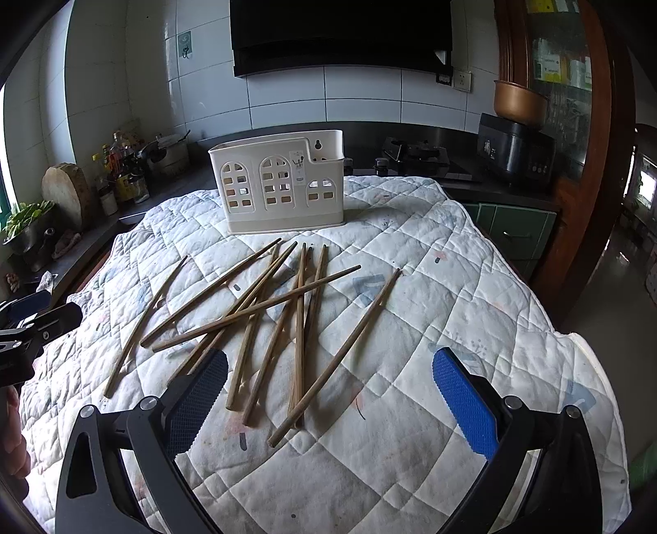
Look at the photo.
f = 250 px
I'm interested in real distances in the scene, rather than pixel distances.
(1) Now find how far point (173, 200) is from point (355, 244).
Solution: Roughly 53.5 cm.
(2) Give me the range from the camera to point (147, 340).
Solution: Looks like 22.3 cm.
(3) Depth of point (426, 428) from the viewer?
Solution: Approximately 15.8 cm.
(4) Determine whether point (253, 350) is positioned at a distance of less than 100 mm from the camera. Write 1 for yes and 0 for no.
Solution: 0
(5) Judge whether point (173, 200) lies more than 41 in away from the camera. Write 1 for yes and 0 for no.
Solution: 0
